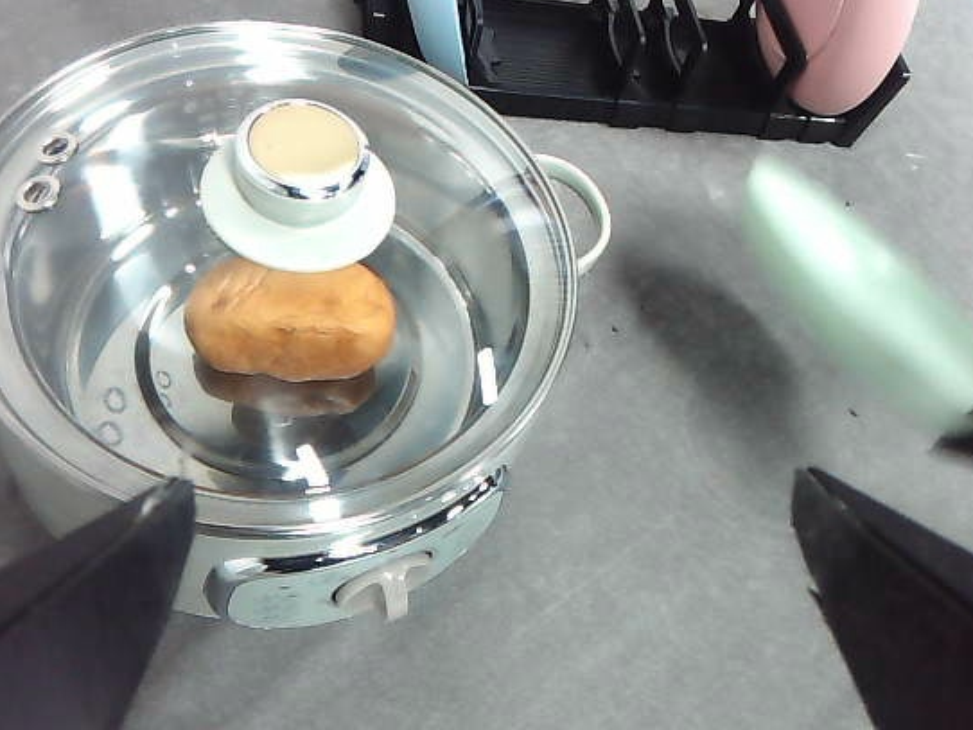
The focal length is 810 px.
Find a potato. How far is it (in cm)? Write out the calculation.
Location: (297, 327)
Edge pixels: (185, 315), (393, 327)
Size in pixels = √((393 - 185)² + (327 - 315)²) = 208 px
Physical size ≈ 9.2 cm
Distance = focal length · physical size / size in pixels = 810 · 9.2 / 208 = 35.8 cm
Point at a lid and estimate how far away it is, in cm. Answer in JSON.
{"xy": [85, 228], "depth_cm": 35.9}
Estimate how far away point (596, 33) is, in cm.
65.5
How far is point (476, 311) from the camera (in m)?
0.440
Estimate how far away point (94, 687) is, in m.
0.094
